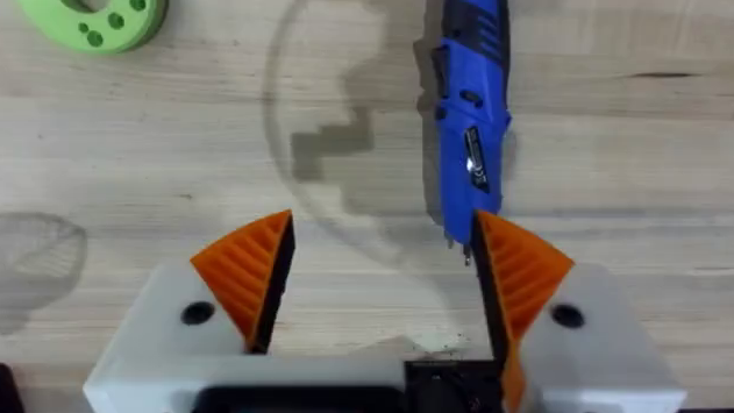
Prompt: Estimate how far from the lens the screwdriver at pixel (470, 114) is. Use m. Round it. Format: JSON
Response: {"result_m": 0.29}

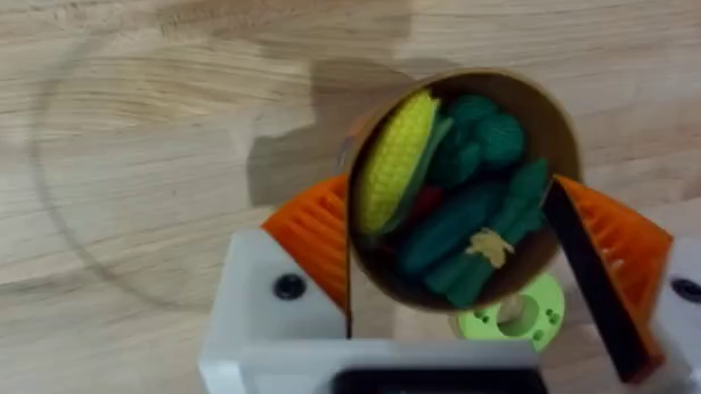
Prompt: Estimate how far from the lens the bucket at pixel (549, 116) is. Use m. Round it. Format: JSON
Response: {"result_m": 0.25}

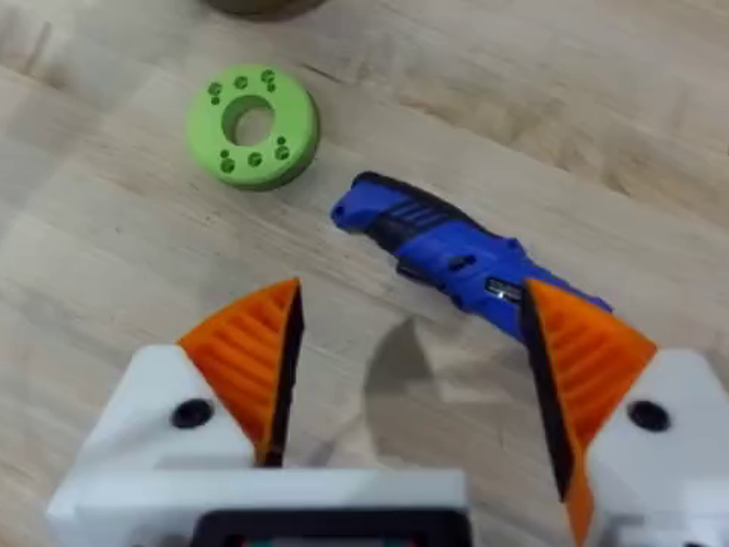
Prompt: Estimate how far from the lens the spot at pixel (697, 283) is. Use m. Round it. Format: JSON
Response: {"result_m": 0.34}

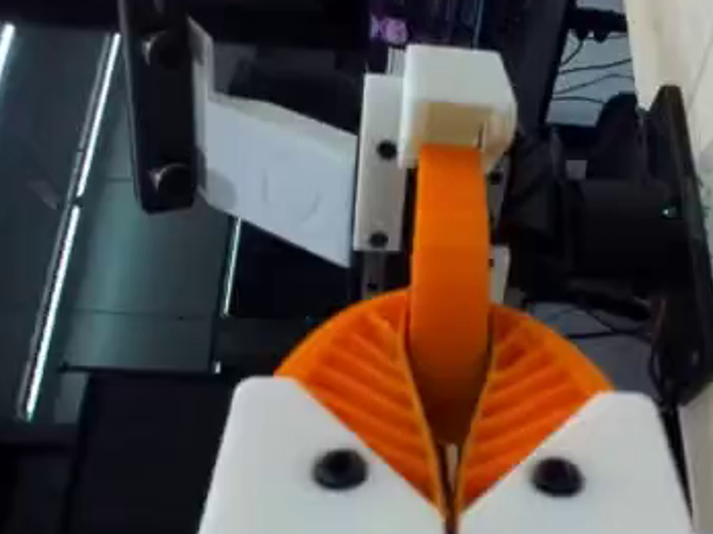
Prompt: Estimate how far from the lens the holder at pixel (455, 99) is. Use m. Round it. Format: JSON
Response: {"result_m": 0.24}

